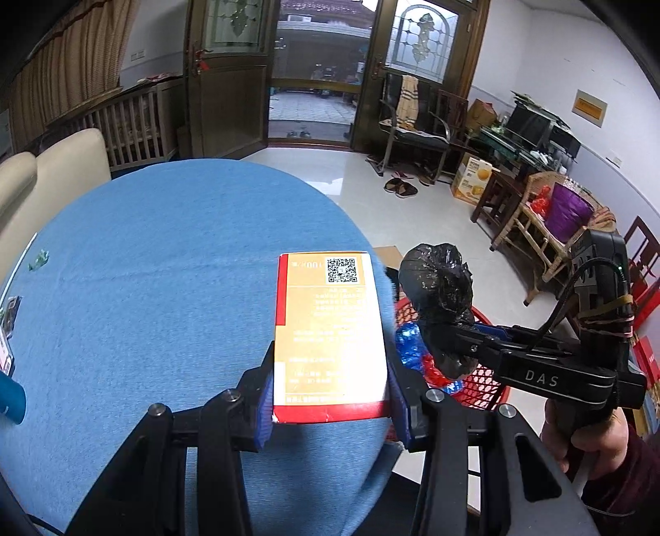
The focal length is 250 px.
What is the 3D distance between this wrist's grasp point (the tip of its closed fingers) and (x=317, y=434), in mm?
134

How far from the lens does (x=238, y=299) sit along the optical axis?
0.30 metres

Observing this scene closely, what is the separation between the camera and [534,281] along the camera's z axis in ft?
3.95

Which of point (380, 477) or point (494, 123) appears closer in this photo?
point (380, 477)

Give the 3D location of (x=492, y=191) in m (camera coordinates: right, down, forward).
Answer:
(1.402, -0.783, 1.737)

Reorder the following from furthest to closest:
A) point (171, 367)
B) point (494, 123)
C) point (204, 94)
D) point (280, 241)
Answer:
1. point (494, 123)
2. point (204, 94)
3. point (280, 241)
4. point (171, 367)

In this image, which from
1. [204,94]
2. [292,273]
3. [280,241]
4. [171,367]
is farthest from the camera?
[204,94]

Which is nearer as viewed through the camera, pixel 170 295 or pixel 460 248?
pixel 170 295

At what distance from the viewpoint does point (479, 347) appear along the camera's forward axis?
0.407 ft

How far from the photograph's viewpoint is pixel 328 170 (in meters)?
2.00

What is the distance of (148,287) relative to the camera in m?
0.29

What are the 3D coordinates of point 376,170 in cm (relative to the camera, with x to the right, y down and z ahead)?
(43.4, -102.2, 210.8)

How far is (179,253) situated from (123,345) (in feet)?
0.54

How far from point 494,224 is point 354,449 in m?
1.93

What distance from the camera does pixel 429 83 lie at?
1.79m

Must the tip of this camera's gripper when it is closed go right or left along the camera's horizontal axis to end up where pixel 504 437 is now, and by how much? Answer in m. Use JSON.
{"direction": "right", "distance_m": 0.051}

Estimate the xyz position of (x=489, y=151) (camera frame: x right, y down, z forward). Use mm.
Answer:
(1680, -1385, 2002)

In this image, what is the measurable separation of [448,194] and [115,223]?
2399 millimetres

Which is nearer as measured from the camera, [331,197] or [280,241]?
[280,241]

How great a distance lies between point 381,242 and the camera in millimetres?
1423

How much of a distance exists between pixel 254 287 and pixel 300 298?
0.22m

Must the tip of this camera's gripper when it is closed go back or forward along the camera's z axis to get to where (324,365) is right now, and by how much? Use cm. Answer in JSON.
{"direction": "back", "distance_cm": 3.3}

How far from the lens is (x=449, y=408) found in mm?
66

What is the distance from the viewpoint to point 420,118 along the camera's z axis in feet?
6.69

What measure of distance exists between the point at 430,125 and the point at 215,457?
2.87 metres

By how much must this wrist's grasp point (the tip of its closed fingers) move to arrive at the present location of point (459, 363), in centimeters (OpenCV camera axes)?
(9.3, 2.2, 2.7)

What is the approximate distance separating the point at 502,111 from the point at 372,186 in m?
2.04
